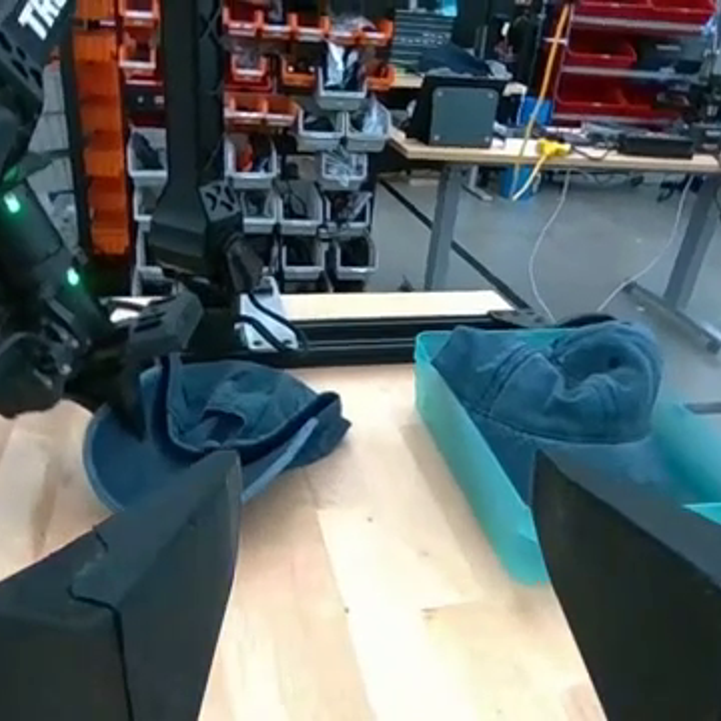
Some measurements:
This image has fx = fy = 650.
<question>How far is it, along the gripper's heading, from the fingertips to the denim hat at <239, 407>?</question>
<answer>about 16.0 inches</answer>
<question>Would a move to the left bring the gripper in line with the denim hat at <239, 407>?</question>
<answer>yes</answer>
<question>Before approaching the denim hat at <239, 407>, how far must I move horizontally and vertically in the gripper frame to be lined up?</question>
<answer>3.1 inches to the left, 6.8 inches down</answer>
